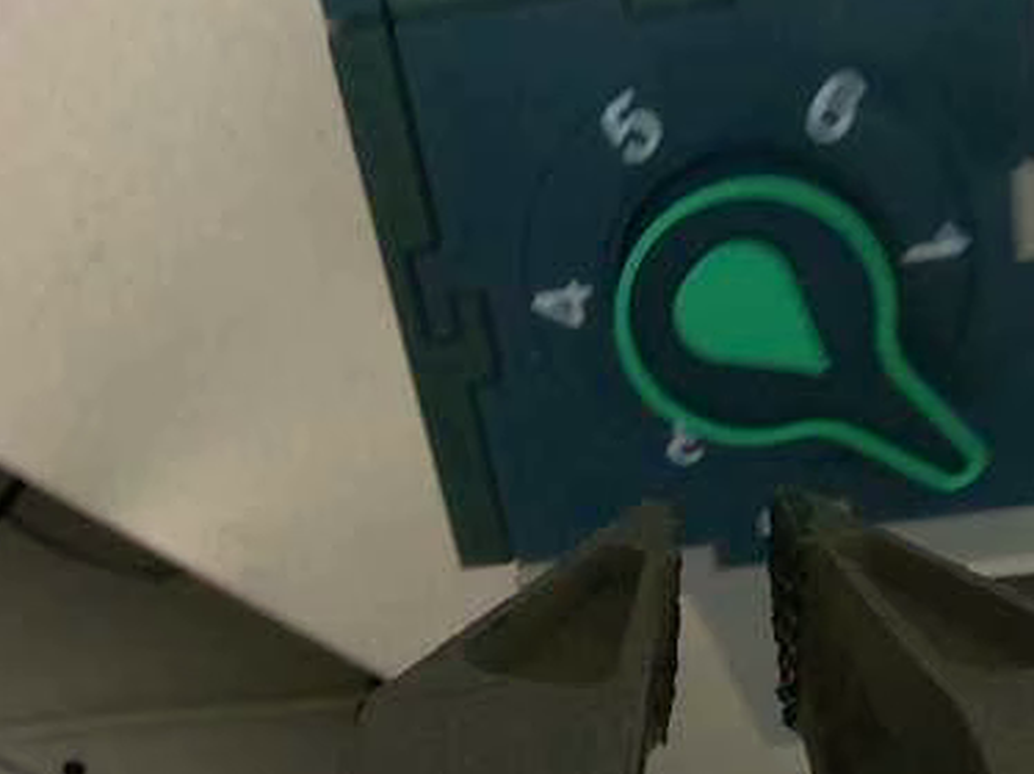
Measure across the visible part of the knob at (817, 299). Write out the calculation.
Real span ≈ 4.0 cm
Edges: (787, 443), (839, 197)
Span in pixels = √((839 - 787)² + (443 - 197)²) = 251 px
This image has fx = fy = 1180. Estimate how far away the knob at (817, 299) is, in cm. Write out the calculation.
Depth = focal length × real span / span in pixels = 1180 × 4.0 / 251 = 18.8 cm
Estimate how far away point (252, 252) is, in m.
0.293
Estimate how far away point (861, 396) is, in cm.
18.5
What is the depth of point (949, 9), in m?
0.180
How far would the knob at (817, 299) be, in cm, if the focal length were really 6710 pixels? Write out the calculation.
Depth = focal length × real span / span in pixels = 6710 × 4.0 / 251 = 106.9 cm
